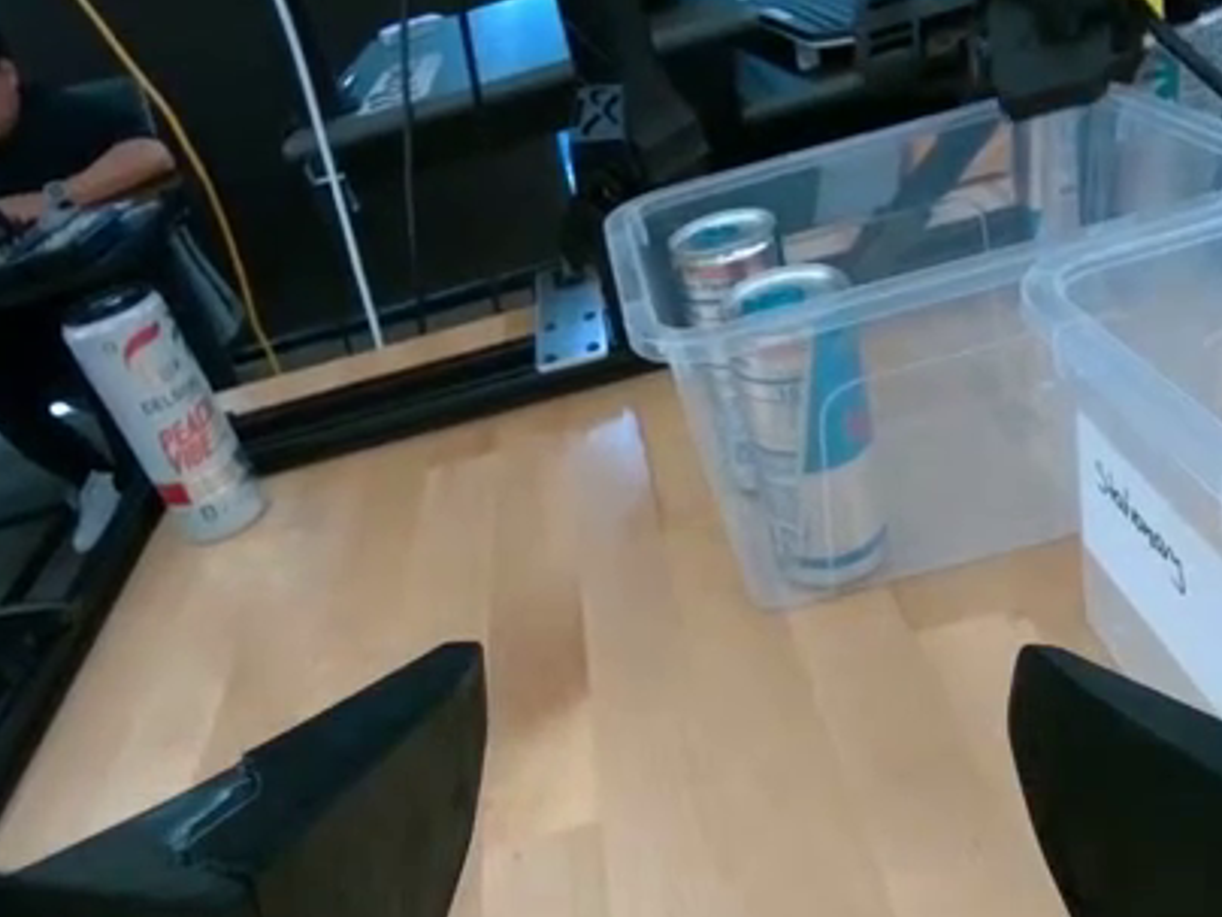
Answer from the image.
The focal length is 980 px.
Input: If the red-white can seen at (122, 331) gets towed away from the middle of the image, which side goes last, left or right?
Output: right
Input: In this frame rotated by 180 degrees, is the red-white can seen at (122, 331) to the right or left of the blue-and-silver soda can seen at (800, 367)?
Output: right
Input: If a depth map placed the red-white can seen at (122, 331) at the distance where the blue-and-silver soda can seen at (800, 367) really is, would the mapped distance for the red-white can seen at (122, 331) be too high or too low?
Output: too low
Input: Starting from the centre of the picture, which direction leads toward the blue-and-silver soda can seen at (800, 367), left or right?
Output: right
